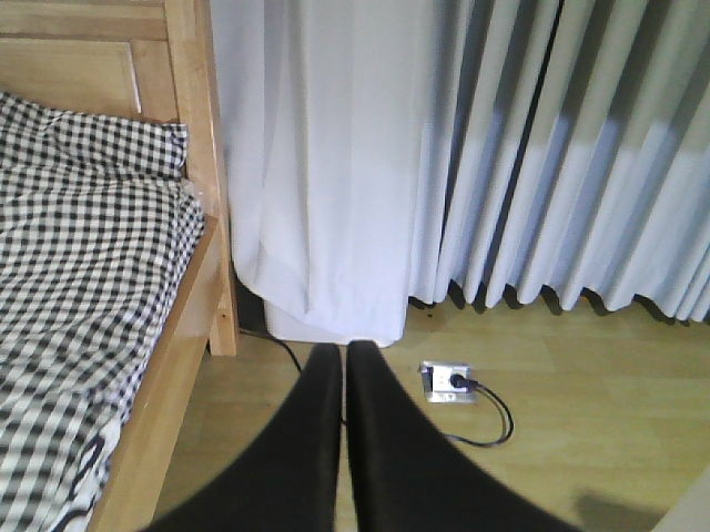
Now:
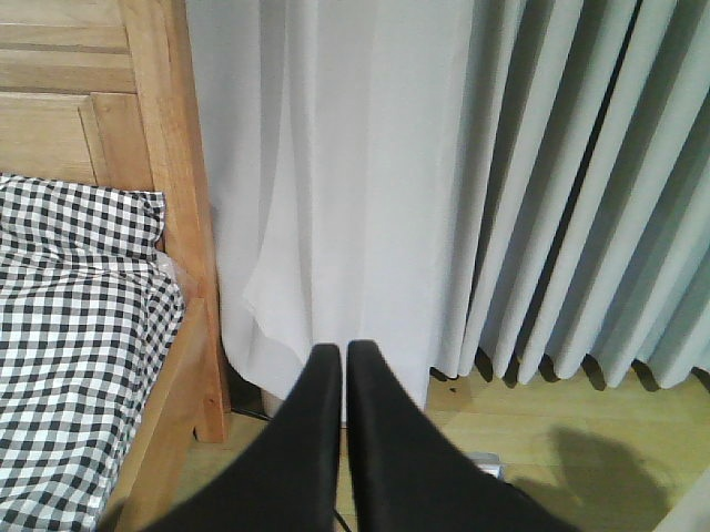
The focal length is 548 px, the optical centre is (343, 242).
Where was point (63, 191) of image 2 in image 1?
[106, 122]
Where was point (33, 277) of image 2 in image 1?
[89, 184]
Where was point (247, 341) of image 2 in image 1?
[254, 260]
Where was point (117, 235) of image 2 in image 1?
[150, 159]
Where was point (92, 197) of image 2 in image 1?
[129, 128]
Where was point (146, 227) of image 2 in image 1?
[173, 153]
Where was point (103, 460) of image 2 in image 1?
[157, 302]
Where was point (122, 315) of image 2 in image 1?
[161, 210]
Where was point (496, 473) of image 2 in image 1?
[463, 372]
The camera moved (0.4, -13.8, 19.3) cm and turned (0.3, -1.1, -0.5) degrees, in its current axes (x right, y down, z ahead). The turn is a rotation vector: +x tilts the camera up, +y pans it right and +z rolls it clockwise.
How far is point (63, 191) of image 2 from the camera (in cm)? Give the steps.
In image 1: (106, 122)
Lens distortion: small
With the camera's turn undone = (106, 122) rotated by (-0.3, 1.1, 0.5) degrees = (120, 124)
Shift in y = 124 − 191 = -67 px
Pixels from centre = 124 − 242 = -118 px
Depth = (focal length × move down − pixels from centre × move ahead) / shift = (548 × (-13.8) − (-118) × 19.3) / (-67) = (-7562.4 − (-2277.4)) / (-67) = -5285 / (-67) = 78.9 cm
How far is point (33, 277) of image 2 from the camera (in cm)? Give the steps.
In image 1: (89, 184)
Lens distortion: small
With the camera's turn undone = (89, 184) rotated by (-0.3, 1.1, 0.5) degrees = (102, 185)
Shift in y = 185 − 277 = -92 px
Pixels from centre = 185 − 242 = -57 px
Depth = (focal length × move down − pixels from centre × move ahead) / shift = (548 × (-13.8) − (-57) × 19.3) / (-92) = (-7562.4 − (-1100.1)) / (-92) = -6462.3 / (-92) = 70.2 cm
